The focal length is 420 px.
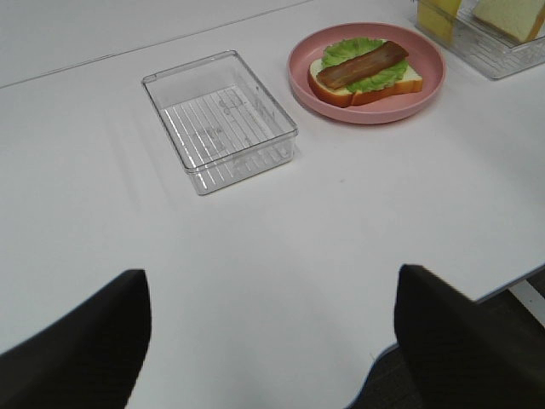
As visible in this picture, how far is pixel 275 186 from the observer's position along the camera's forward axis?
476mm

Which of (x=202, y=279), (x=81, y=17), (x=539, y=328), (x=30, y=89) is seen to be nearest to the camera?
(x=202, y=279)

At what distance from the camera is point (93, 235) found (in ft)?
1.457

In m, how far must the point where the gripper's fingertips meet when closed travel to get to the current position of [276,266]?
0.291

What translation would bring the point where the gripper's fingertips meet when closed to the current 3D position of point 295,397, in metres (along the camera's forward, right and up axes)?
(0.210, 0.019, -0.133)

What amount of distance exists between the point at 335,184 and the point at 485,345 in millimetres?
398

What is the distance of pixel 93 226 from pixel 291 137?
0.769 ft

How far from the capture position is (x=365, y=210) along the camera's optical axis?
0.448 meters

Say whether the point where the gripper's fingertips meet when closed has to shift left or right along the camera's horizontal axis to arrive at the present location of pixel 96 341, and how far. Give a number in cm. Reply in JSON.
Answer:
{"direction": "left", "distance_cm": 3.5}

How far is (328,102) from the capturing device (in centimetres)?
55.3

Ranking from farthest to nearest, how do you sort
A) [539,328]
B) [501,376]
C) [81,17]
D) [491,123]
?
[539,328] → [81,17] → [491,123] → [501,376]

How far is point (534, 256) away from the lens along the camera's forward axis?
0.401m

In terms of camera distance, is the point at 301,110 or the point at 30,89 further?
the point at 30,89

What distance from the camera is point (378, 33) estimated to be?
630 millimetres

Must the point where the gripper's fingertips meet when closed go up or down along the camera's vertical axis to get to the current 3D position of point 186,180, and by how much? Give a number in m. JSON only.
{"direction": "up", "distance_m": 0.038}

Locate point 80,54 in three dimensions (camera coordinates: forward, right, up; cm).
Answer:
(67.7, -30.4, 20.9)

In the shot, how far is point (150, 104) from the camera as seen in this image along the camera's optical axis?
586mm

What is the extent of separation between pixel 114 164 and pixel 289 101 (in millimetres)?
240

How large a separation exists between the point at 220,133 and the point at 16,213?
0.247 meters

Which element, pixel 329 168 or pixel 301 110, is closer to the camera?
pixel 329 168

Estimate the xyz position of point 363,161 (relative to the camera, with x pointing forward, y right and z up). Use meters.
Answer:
(0.494, 0.108, 0.029)

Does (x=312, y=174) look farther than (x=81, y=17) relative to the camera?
No

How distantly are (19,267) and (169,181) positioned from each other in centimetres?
17.1

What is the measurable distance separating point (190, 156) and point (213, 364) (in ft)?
0.825

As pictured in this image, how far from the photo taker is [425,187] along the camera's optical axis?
0.463 m

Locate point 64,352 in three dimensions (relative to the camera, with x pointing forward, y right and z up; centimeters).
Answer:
(7.6, -3.7, -3.0)

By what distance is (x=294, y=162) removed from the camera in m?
0.499
